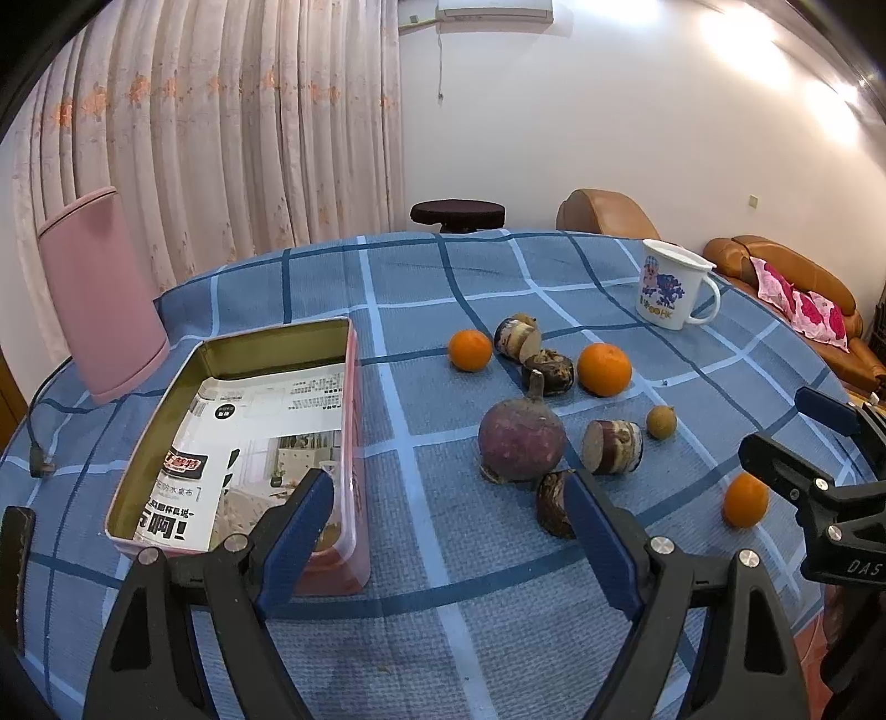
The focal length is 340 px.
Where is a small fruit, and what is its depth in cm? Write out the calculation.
Position in the image: (469, 346)
Edge pixels: (448, 350), (492, 350)
Apparent span = 492 - 448 = 44 px
Physical span ≈ 3.6 cm
Depth = focal length * physical span / apparent span = 340 * 3.6 / 44 = 27.8 cm
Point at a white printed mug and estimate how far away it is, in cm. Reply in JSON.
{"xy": [671, 273], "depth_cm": 32.6}
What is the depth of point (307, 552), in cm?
8.5
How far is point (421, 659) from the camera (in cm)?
11.5
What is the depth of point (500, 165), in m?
2.140
